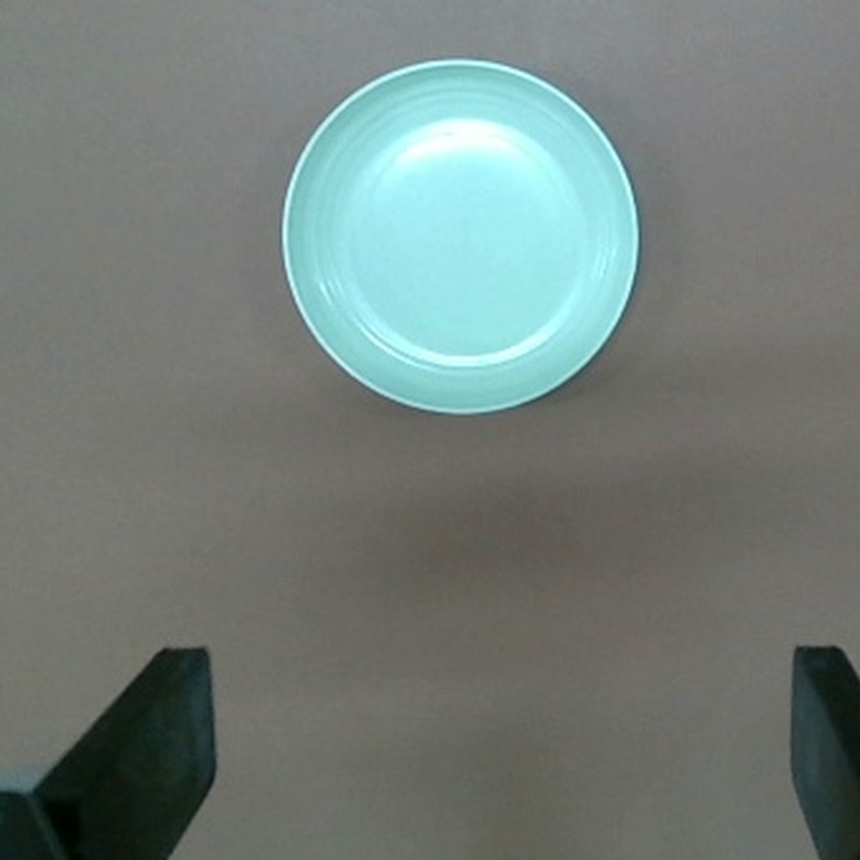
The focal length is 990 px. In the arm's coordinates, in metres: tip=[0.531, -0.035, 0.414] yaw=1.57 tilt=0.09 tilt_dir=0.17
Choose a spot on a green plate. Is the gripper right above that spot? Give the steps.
Green plate: pixel (461, 222)
Going straight down, the gripper lands at: (539, 280)
Offset right in the image ≈ -0.043 m
Offset up in the image ≈ 0.034 m
Image right, in the arm's axes = (cos(yaw), sin(yaw)) = (cos(1.57), sin(1.57)) = (0.001, 1.000)
Image up, in the arm's axes = (-sin(yaw), cos(yaw)) = (-1.000, 0.001)
Move = offset right × image right + offset up × image up = -0.043 × (0.001, 1.000) + 0.034 × (-1.000, 0.001) = (-0.034, -0.043) m
New position = tip + move = (0.531, -0.035) + (-0.034, -0.043) = (0.497, -0.078) m
Distance to move = √((-0.034)² + (-0.043)²) = 0.055 m
Lined up (within 0.02 m)? 0.055 ≥ 0.02, so no
